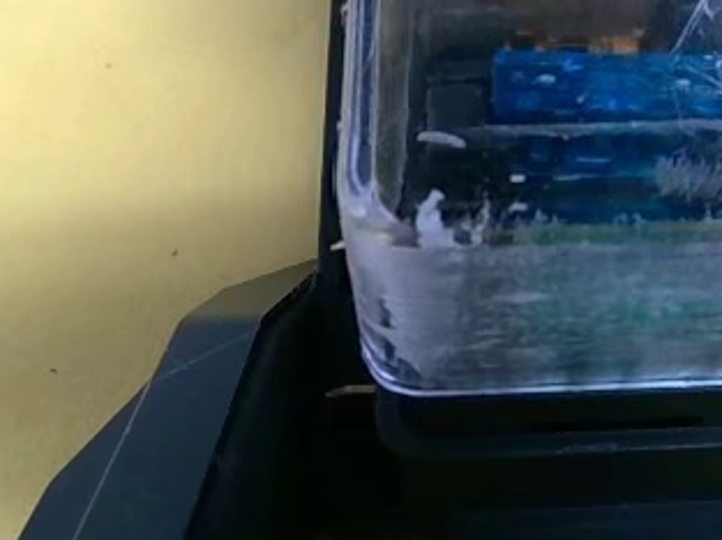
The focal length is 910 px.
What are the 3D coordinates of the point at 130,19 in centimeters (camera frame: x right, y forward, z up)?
(-3.1, 12.6, 3.4)

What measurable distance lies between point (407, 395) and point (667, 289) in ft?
0.069

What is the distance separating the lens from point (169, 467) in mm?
64

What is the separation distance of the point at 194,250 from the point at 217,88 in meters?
0.024

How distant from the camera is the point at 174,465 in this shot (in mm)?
64

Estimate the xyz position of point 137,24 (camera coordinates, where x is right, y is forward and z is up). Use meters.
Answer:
(-0.030, 0.125, 0.033)

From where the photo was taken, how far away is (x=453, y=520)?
77 millimetres

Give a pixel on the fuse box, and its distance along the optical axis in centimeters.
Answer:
(439, 116), 6.1 centimeters

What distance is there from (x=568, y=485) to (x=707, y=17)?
0.127 feet

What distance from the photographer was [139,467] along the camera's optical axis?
6.5cm

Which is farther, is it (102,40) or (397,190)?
(102,40)

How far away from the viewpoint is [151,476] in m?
0.064

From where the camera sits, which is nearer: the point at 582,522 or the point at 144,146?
the point at 582,522

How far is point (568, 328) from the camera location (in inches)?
2.42

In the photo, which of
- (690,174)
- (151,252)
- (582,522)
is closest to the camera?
(690,174)

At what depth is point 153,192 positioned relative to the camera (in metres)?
0.111

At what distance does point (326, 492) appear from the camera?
8.0 cm
